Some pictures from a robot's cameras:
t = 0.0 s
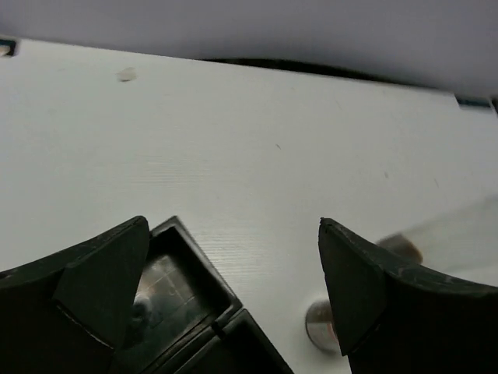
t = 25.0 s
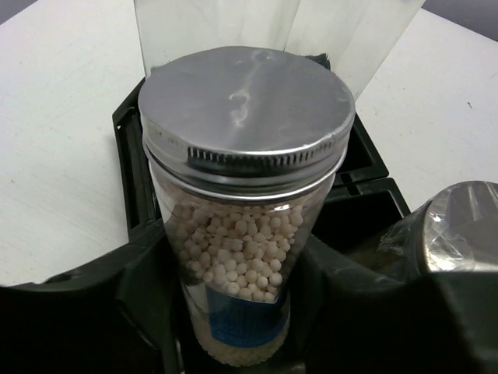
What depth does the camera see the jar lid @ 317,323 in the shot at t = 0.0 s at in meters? 0.37 meters
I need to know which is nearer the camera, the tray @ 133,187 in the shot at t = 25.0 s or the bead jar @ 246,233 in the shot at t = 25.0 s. the bead jar
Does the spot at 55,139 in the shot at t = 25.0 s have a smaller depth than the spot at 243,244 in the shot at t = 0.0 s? yes
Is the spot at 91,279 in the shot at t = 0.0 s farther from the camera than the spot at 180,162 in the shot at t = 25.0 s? yes
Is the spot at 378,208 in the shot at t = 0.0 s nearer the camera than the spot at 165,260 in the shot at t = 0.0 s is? no
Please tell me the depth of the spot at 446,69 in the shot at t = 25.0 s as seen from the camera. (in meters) 0.41 meters
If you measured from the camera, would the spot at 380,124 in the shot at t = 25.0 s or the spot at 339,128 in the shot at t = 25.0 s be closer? the spot at 339,128 in the shot at t = 25.0 s
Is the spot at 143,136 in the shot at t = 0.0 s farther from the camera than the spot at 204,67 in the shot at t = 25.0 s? yes
